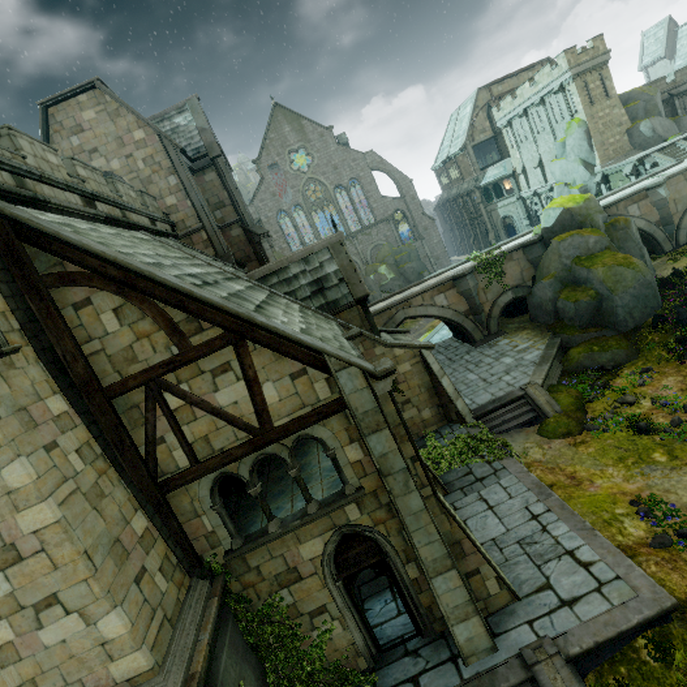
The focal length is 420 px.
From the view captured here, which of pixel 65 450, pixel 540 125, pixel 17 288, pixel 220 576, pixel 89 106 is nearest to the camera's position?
pixel 65 450

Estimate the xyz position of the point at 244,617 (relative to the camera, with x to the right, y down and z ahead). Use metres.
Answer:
(-2.34, 6.40, 10.21)

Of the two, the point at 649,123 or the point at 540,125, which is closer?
the point at 649,123

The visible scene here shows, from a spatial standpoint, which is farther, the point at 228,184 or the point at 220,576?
the point at 228,184

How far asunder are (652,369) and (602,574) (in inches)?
485

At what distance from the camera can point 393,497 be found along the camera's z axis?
9806mm

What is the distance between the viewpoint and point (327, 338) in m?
12.2

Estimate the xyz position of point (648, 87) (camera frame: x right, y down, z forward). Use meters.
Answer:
(28.57, -24.02, 38.07)

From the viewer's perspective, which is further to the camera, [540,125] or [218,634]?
[540,125]

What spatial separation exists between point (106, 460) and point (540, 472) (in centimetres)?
1430

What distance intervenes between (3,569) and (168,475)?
3063 millimetres

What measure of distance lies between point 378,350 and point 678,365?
12951 millimetres

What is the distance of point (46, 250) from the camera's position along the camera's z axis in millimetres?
8154

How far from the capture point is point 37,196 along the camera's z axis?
32.8ft

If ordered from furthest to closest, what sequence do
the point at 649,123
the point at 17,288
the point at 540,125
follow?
the point at 540,125
the point at 649,123
the point at 17,288

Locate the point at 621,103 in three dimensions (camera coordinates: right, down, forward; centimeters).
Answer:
(2531, -2196, 3712)

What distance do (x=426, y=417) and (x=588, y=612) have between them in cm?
1053

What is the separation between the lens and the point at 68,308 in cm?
849

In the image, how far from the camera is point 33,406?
7476 mm

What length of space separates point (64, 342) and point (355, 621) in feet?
30.3

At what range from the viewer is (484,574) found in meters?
10.5

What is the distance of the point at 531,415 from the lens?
1937 centimetres

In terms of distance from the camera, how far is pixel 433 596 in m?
9.91
